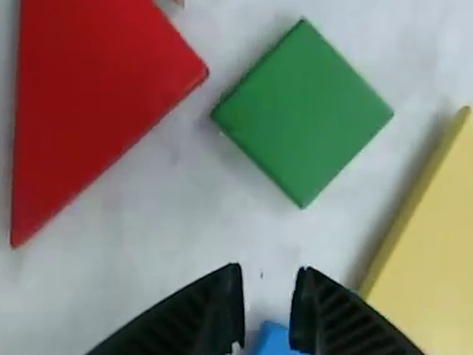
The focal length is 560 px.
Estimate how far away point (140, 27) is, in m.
0.148
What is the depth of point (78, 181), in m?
0.147
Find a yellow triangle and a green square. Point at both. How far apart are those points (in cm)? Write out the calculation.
Yellow triangle: pixel (440, 278), depth: about 16.0 cm
Green square: pixel (302, 113), depth: about 15.3 cm
Difference across the image: about 6.1 cm
Depth difference = 16.0 - 15.3 = 0.7 cm
Distance = sqrt(difference across the image^2 + depth difference^2) = sqrt(6.1^2 + 0.7^2) = 6.1 cm
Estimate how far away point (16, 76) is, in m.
0.146
